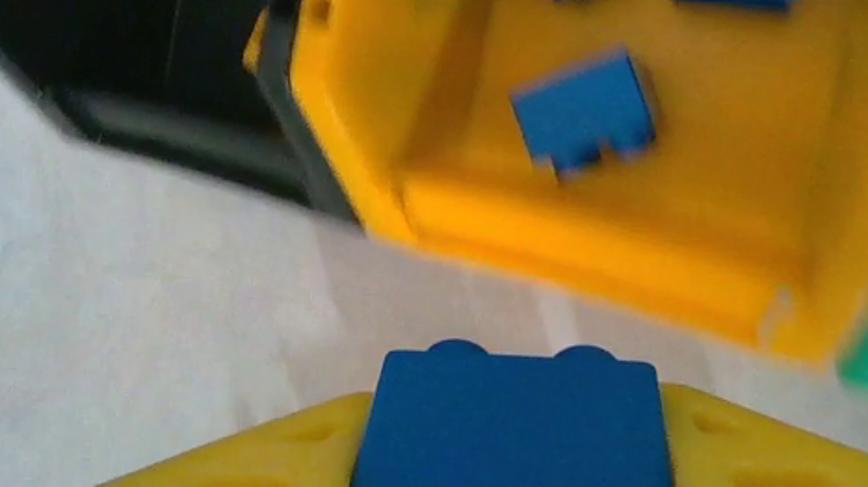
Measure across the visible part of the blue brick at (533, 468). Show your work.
Actual span ≈ 3.0 cm
Edge pixels: (355, 468), (670, 468)
Span in the image = 670 - 355 = 315 px
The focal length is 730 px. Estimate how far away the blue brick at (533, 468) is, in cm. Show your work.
Distance = focal length * actual span / span in the image = 730 * 3.0 / 315 = 7.0 cm
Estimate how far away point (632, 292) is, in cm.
17.4
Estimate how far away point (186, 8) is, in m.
0.26
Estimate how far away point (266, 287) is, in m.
0.26
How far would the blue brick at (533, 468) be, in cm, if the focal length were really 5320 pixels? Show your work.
Distance = focal length * actual span / span in the image = 5320 * 3.0 / 315 = 50.7 cm
